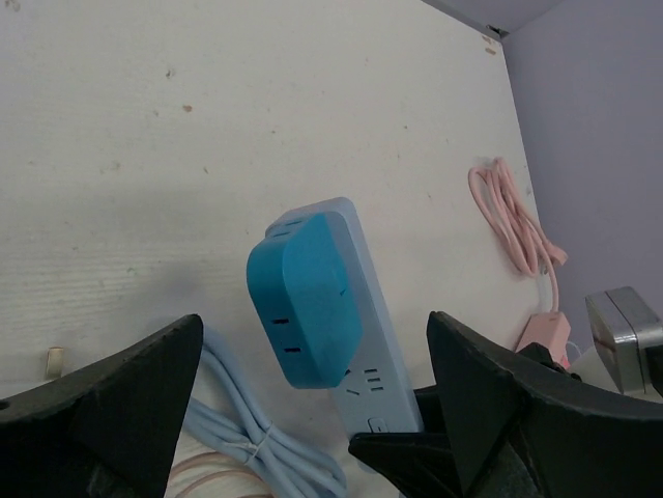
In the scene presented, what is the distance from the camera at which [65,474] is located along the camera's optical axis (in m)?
0.071

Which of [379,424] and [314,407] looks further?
[314,407]

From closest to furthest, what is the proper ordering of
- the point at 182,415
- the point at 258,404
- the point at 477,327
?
the point at 182,415, the point at 258,404, the point at 477,327

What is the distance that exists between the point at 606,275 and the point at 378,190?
0.427 m

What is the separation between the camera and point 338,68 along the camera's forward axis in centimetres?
39.9

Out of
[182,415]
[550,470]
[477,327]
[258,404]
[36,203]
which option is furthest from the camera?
[477,327]

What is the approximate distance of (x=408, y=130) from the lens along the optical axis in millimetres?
452

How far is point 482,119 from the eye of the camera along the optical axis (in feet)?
1.845

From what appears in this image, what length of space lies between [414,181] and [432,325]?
32.2 cm

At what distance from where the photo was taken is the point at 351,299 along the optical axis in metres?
0.182

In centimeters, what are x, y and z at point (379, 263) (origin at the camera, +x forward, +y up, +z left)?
(38.6, -1.0, -4.0)

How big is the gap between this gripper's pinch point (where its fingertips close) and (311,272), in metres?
0.018

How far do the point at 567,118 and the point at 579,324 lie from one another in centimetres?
32.6

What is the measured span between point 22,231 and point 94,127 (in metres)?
0.077

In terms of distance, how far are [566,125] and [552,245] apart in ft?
0.697

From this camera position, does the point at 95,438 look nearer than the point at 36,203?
Yes

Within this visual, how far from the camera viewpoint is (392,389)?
0.219 m

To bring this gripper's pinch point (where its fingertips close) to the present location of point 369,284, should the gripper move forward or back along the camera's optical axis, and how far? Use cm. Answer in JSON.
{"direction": "forward", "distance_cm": 4.2}

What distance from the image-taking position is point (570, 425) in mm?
62

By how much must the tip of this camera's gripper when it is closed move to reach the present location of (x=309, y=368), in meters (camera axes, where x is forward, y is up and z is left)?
(0.002, -0.019, 0.003)

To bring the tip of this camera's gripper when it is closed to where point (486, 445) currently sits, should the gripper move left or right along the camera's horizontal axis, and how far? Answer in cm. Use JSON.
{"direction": "right", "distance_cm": 4.3}

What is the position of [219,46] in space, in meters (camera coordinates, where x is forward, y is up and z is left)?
(0.317, 0.163, 0.094)

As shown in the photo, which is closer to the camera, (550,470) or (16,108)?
(550,470)

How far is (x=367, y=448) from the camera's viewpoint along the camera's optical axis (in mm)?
232

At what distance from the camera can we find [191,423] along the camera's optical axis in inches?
9.99

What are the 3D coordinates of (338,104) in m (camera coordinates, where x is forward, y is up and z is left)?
(0.390, 0.143, 0.000)

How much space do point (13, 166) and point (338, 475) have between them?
0.953 feet
